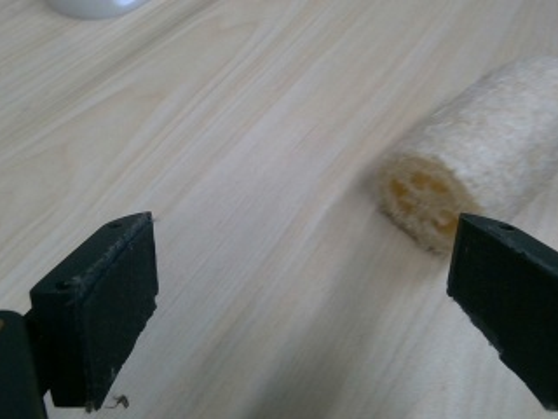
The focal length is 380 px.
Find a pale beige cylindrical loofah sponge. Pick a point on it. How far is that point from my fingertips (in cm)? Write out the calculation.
Where the fingertips would meet: pixel (302, 234), depth ≈ 11.4 cm
Pale beige cylindrical loofah sponge: pixel (471, 163), depth ≈ 12.0 cm
Ahead = object depth - fingertip depth = 12.0 - 11.4 = 0.6 cm
Right of the fingertips ≈ 5.5 cm
Down from the fingertips ≈ -2.2 cm
Total distance = sqrt(ahead^2 + right^2 + down^2) = sqrt(0.6^2 + 5.5^2 + (-2.2)^2) = 6.0 cm
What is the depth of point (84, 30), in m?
0.219
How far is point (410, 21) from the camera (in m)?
0.238
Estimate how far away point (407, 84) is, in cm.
20.8
